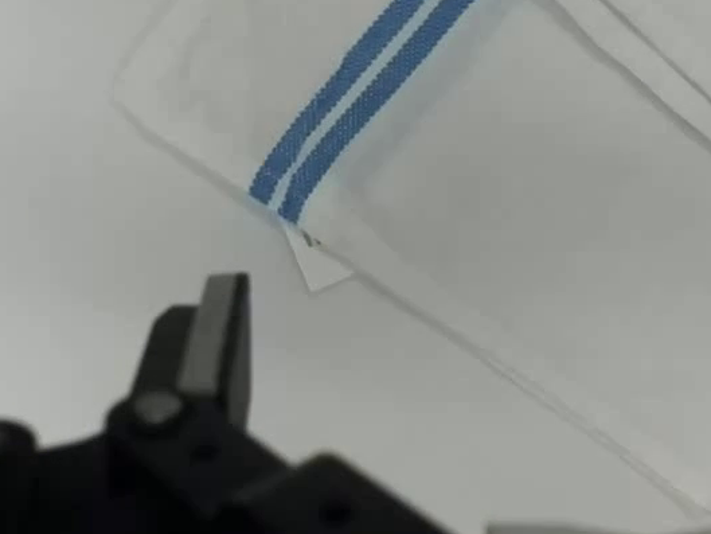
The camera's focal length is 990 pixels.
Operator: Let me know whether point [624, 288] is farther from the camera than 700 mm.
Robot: no
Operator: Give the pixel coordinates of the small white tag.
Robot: [320, 262]
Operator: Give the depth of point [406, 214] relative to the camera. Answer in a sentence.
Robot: Point [406, 214] is at a depth of 397 mm.
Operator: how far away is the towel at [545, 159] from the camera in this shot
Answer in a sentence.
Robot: The towel at [545, 159] is at a depth of 395 mm.
